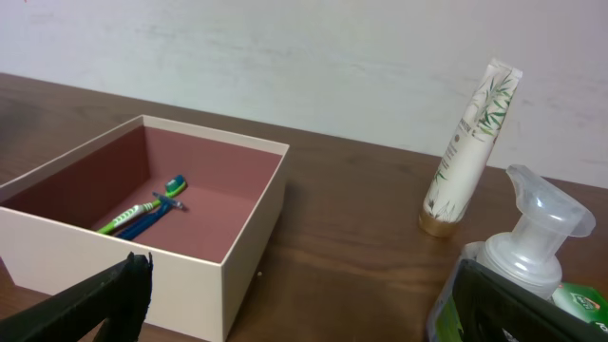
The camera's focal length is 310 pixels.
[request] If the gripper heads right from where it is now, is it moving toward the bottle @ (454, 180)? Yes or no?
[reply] Yes.
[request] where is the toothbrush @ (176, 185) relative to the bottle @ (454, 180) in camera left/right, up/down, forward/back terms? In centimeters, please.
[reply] Left 33 cm, down 1 cm, forward 5 cm.
